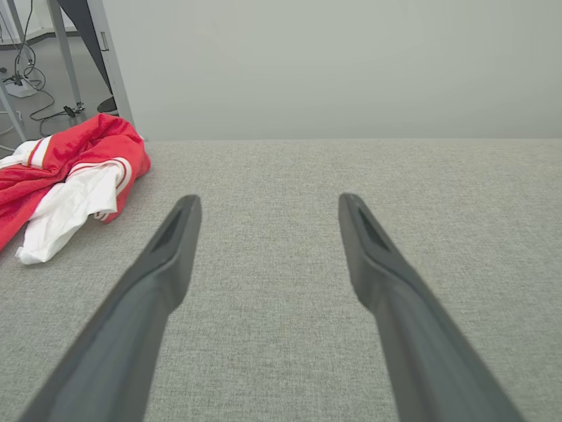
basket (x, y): Basket not visible
